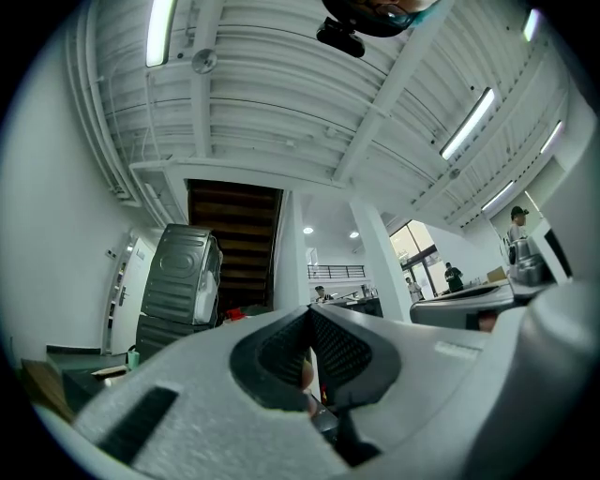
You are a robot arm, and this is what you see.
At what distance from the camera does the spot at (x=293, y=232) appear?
~1452 millimetres
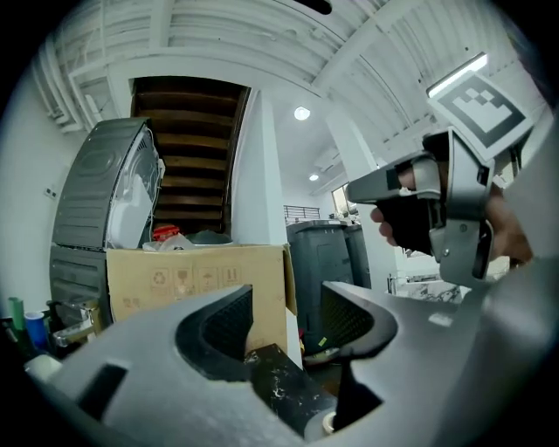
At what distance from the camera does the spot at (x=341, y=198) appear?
~7495 millimetres
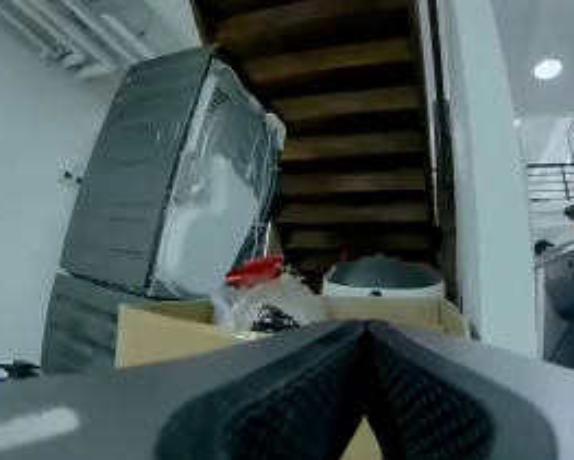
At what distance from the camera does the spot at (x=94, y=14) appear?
~1784 millimetres
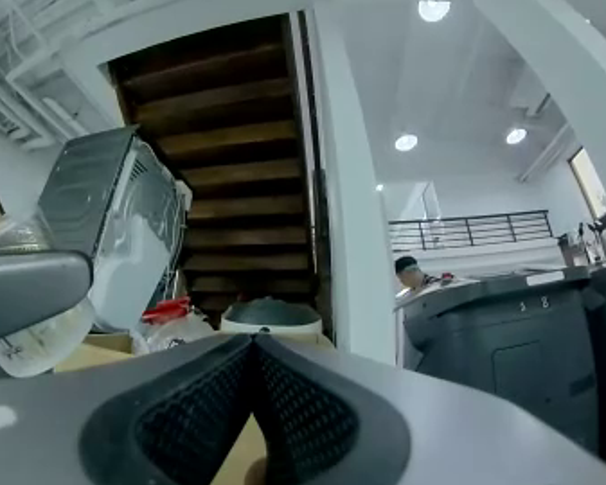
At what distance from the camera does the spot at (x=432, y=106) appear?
~5047 millimetres
